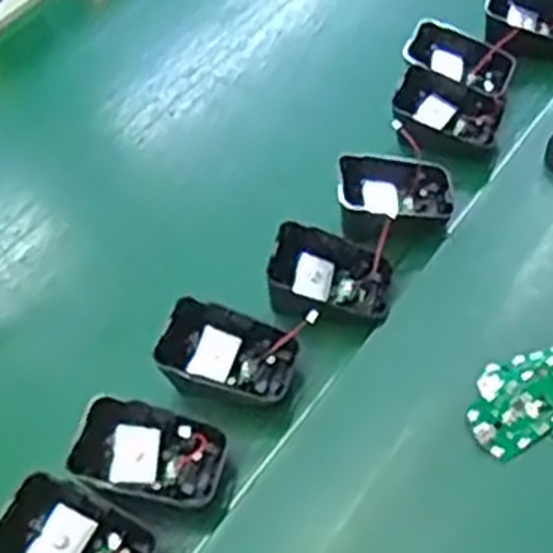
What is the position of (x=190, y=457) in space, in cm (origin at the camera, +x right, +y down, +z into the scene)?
(-4.0, 8.9, 47.2)

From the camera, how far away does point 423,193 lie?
55.4 centimetres

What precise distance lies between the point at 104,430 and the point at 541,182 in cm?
28.9

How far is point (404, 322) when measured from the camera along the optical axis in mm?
514

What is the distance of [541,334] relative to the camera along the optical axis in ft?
1.596

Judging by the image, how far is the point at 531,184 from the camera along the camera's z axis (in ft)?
1.813

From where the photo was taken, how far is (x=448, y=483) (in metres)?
0.438

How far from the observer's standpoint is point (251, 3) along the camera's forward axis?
0.718 metres

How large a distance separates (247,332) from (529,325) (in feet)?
0.500

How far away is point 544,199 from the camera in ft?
1.786

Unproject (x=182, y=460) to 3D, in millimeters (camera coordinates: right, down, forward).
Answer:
(-44, 90, 472)

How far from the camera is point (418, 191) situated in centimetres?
55.1

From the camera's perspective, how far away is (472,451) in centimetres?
44.9

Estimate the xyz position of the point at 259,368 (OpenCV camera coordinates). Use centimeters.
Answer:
(-0.8, 4.8, 49.6)
